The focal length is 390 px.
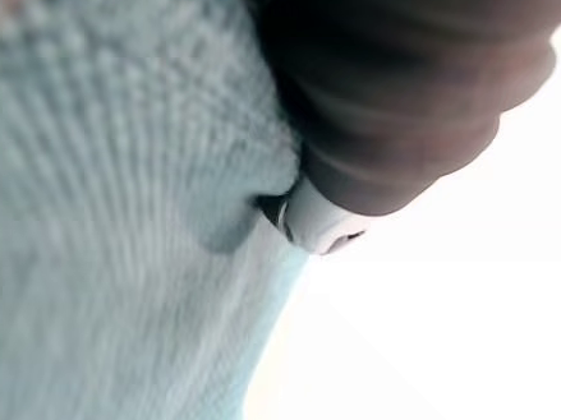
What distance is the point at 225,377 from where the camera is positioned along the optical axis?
0.389ft

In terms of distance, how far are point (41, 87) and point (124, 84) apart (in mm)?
10

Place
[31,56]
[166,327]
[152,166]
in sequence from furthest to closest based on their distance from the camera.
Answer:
[166,327]
[152,166]
[31,56]

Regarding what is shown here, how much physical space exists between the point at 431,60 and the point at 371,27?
0.012m

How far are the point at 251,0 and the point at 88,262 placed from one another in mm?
49

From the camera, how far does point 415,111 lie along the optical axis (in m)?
0.073

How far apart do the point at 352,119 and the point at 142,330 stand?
0.189 ft

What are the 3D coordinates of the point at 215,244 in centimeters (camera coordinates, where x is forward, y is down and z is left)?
(8.4, 0.7, 1.4)

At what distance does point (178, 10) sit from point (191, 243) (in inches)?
1.66

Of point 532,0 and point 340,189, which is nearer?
point 532,0

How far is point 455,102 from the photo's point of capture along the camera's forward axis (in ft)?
0.238

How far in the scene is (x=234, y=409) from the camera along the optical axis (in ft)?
0.475

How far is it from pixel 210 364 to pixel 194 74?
7.9 centimetres

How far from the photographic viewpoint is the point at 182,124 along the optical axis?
61 mm

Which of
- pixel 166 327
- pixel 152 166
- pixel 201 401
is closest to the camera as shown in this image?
pixel 152 166

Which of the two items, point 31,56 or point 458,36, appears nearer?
point 31,56

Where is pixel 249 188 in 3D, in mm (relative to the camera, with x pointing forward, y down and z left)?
(85, -5, 7)

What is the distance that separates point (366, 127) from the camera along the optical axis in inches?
3.01

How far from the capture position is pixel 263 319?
12.5 cm

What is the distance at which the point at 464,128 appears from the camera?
0.257 ft

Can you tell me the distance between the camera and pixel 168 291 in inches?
3.02

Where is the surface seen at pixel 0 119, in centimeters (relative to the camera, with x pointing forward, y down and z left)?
(4.0, -1.0, 3.0)

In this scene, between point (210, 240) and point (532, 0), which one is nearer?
point (532, 0)
